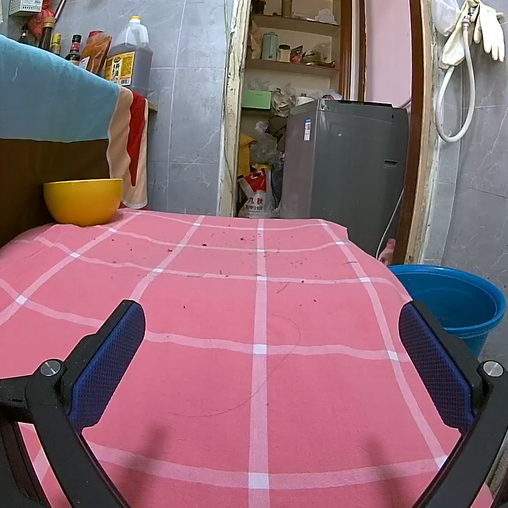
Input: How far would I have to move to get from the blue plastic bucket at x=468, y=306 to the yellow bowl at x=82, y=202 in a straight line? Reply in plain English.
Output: The distance is about 693 mm.
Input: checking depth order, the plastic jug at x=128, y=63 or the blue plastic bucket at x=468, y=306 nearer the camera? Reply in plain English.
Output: It looks like the blue plastic bucket is nearer.
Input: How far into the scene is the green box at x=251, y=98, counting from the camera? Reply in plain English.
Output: I'd say 1913 mm.
